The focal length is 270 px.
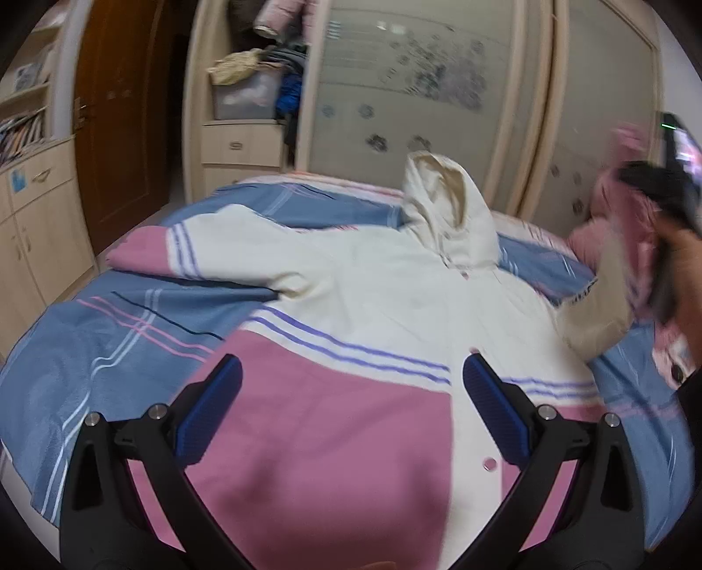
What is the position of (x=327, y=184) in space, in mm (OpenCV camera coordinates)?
(-83, -325, 889)

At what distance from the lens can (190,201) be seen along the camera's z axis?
44.01 inches

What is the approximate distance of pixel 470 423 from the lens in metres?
0.227

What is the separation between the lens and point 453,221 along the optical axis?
587 millimetres

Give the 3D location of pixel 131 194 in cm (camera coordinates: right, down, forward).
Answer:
(-157.7, -60.9, 138.9)

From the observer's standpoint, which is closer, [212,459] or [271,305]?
[212,459]

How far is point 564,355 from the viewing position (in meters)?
0.319

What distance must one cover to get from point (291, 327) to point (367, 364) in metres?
0.091

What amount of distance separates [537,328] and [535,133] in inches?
36.81

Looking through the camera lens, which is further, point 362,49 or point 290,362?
point 362,49

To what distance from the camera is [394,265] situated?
447mm

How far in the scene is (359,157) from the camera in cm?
98.6

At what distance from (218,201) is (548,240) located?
3.795 ft

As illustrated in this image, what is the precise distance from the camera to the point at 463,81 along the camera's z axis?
750 millimetres

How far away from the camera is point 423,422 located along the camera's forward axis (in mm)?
227

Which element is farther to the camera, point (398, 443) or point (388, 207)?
point (388, 207)

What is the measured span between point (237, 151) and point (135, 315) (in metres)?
1.037

